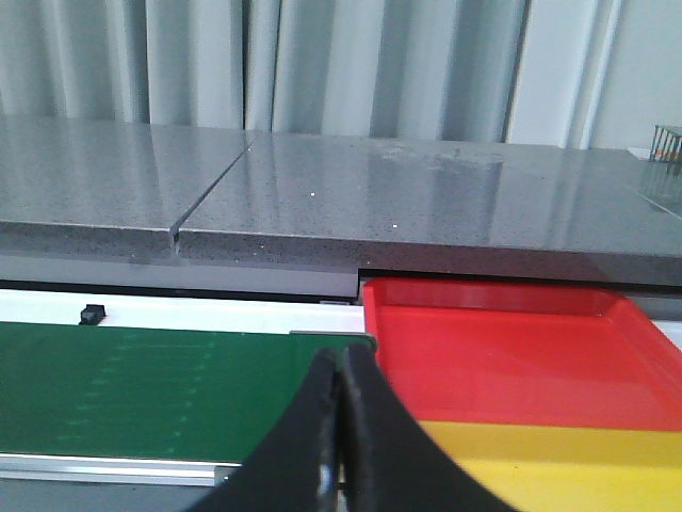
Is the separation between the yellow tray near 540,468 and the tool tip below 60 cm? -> Yes
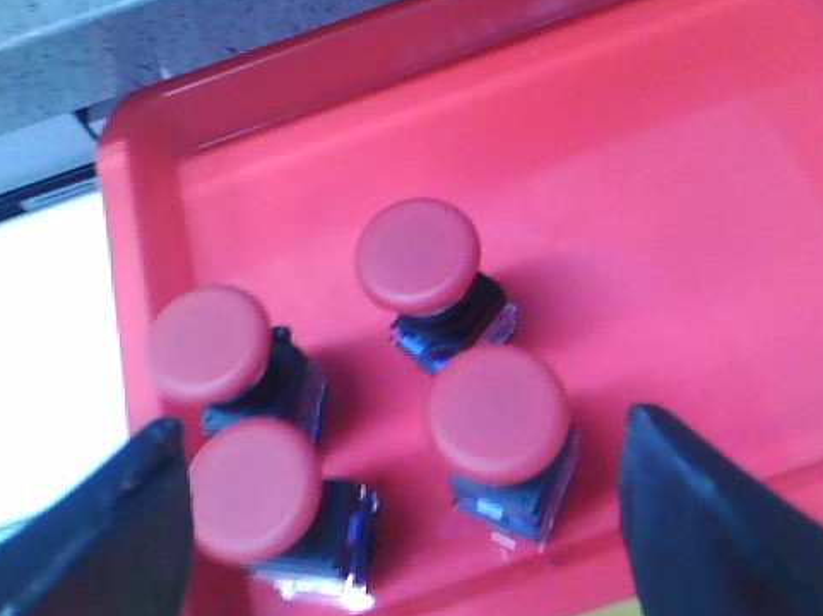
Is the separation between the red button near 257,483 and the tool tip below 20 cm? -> Yes
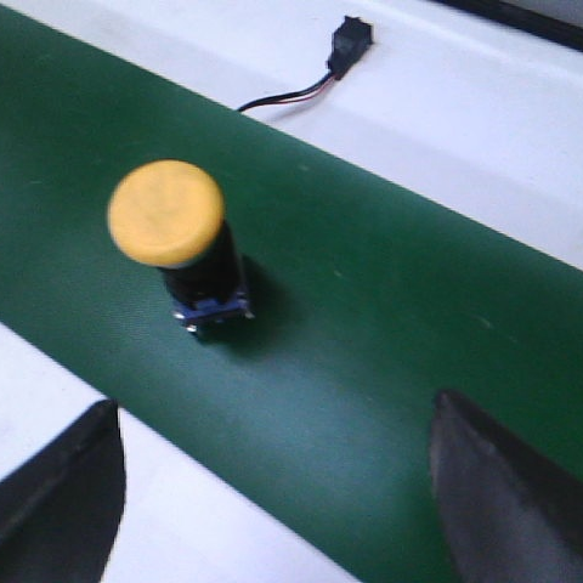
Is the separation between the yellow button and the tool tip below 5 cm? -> No
